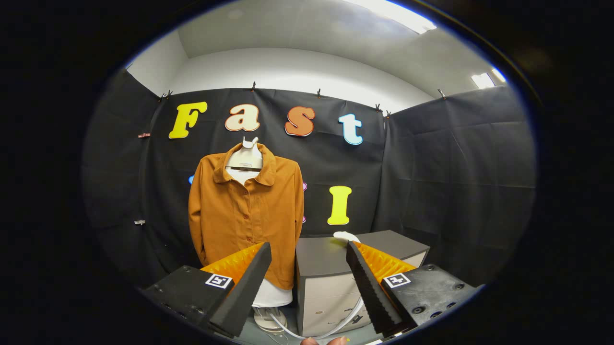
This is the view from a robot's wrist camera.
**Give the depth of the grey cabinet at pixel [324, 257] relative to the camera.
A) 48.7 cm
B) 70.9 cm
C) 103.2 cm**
A

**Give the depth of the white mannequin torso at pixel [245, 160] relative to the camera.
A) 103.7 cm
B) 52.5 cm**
B

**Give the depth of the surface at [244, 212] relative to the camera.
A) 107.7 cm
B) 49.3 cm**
B

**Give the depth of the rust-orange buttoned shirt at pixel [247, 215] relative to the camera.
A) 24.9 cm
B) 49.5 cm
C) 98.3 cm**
B

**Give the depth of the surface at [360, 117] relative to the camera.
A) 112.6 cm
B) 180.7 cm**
A

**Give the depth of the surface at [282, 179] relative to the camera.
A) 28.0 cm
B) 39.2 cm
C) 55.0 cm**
C

